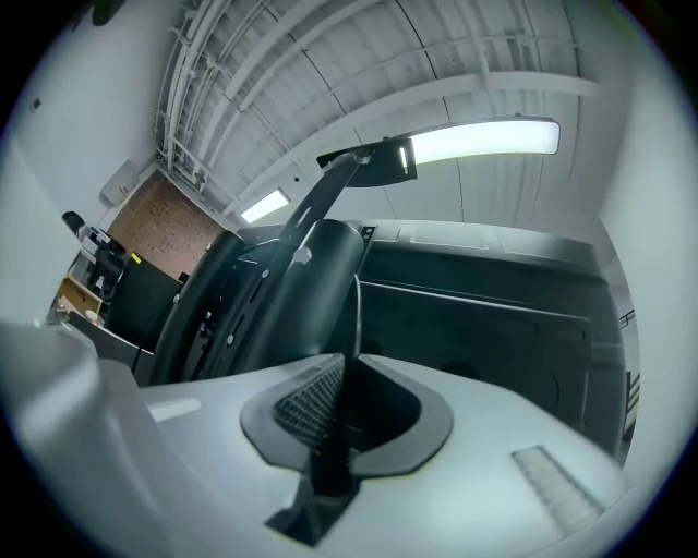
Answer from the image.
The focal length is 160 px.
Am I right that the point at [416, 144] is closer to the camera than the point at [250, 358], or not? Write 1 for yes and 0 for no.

0

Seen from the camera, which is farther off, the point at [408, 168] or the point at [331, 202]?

the point at [408, 168]

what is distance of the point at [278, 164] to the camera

about 1425 mm

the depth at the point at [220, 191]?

about 2205 mm

